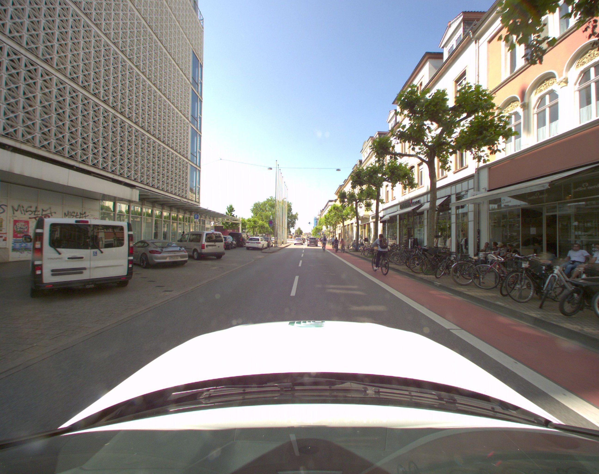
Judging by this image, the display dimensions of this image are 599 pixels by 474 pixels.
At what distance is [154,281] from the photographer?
769cm

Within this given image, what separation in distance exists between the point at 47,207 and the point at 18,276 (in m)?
6.28

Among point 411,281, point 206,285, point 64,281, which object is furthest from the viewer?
point 411,281

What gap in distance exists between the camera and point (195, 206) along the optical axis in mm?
22718

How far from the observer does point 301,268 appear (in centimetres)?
1134

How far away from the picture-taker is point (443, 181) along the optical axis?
55.4ft

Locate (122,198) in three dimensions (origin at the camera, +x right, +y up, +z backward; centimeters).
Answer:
(-1082, 219, -1335)

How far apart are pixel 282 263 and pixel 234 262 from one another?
121 inches

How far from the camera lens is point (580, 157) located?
332 inches

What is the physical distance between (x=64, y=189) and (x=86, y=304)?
12.1 meters

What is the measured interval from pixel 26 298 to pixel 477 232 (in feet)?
61.8

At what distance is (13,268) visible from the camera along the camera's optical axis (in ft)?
30.0

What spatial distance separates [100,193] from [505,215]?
2243 centimetres

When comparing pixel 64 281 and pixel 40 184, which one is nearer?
pixel 64 281

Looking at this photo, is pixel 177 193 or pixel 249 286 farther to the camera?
pixel 177 193

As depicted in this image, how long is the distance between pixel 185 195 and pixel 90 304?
2047 cm

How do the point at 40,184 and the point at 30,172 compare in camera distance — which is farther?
the point at 40,184

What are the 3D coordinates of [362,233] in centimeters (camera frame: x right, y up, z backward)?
(1075, 33, -4123)

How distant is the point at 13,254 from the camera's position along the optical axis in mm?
10428

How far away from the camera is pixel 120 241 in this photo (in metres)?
6.12

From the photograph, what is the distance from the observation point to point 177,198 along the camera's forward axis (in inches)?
873

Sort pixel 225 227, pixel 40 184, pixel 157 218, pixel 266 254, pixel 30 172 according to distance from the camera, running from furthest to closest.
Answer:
pixel 225 227 → pixel 157 218 → pixel 266 254 → pixel 40 184 → pixel 30 172

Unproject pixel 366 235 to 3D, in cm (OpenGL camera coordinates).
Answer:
(1038, -2, -3702)
